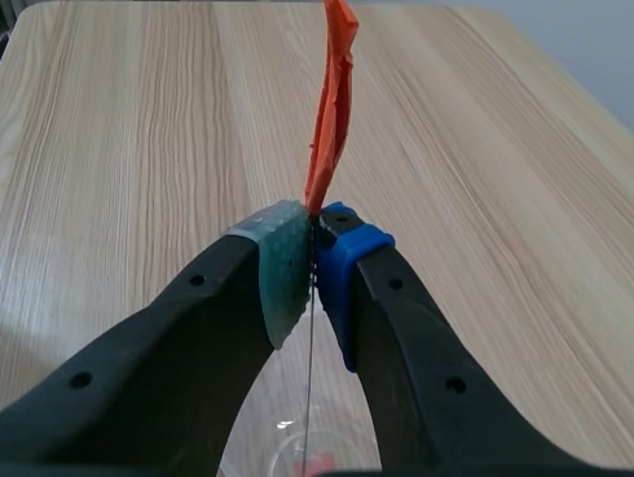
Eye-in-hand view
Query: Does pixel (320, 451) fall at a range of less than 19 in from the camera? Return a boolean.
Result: true
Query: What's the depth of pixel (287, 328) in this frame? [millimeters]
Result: roughly 120 mm
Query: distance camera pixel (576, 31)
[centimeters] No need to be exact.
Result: roughly 79 cm
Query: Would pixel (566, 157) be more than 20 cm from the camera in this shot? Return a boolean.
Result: true
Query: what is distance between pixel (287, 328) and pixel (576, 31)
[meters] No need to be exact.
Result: roughly 0.88 m
